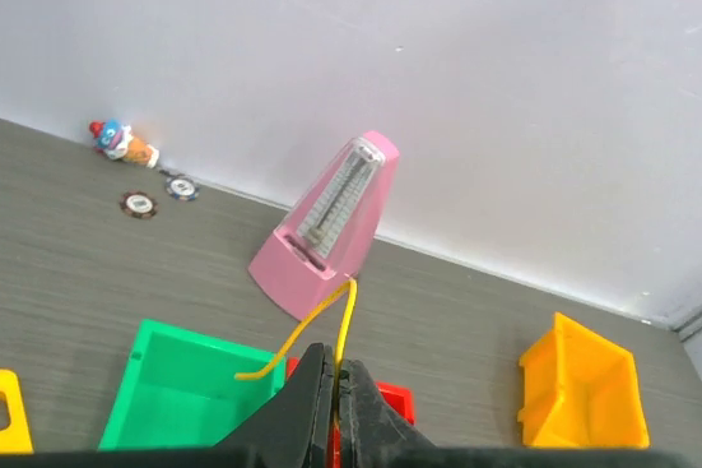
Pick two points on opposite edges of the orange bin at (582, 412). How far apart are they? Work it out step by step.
True span: about 13.2 cm
Opposite edges: (525, 380), (637, 380)
Span in pixels = 637 - 525 = 112 px
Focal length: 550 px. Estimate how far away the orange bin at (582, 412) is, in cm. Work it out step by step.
Distance from the camera = focal length * true span / span in pixels = 550 * 13.2 / 112 = 64.8 cm
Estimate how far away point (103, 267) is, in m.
0.54
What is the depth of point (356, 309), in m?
0.65
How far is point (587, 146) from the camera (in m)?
0.69
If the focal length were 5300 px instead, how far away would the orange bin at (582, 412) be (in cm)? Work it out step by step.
Distance from the camera = focal length * true span / span in pixels = 5300 * 13.2 / 112 = 624.6 cm
